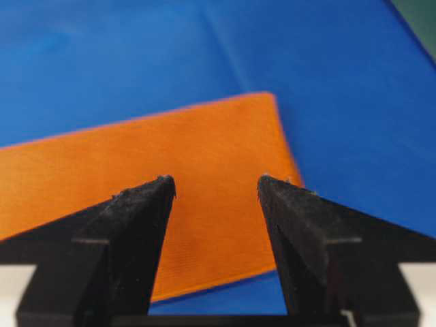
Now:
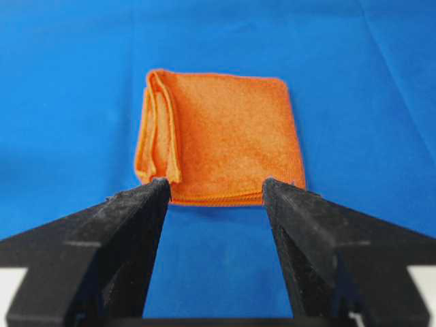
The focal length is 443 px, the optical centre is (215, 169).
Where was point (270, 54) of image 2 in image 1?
[90, 87]
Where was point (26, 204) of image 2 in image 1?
out of view
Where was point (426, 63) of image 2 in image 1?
[274, 59]
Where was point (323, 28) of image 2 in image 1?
[152, 34]
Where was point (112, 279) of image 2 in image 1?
on the gripper
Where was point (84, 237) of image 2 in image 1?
on the gripper
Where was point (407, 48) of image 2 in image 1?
[251, 43]
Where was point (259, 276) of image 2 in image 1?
out of view
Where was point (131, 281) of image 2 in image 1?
on the gripper
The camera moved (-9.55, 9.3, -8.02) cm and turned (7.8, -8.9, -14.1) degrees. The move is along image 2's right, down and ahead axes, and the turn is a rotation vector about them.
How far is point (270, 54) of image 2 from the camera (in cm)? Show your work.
In image 1: (90, 87)
Lens distortion: small
With the camera's turn undone = (90, 87) rotated by (-7.8, 8.9, 14.1) degrees = (178, 131)
Parallax in x = 178 - 270 = -92 px
Pixels from centre = 178 - 215 = -37 px
Depth = (focal length * move right - pixels from centre * move ahead) / parallax = (443 * (-9.55) - (-37) * (-8.02)) / (-92) = (-4230.65 - 296.74) / (-92) = -4527.39 / (-92) = 49.2 cm
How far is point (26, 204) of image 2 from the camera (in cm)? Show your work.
In image 1: out of view, so can't triangulate
Depth ≈ 37.6 cm
